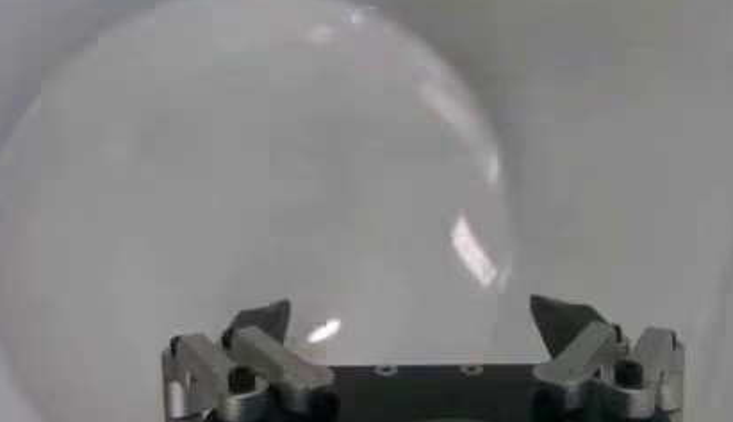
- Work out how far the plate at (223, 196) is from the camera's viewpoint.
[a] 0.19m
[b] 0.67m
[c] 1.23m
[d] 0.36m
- [d]
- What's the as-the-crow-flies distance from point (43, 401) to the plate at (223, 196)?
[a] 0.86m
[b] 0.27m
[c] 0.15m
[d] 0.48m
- [c]
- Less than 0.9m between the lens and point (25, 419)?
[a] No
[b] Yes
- [b]
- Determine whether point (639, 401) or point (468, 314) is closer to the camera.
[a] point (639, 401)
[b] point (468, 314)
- [a]
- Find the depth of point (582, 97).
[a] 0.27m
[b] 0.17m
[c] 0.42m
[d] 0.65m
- [c]
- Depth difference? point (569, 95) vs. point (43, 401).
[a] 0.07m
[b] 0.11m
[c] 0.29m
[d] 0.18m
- [a]
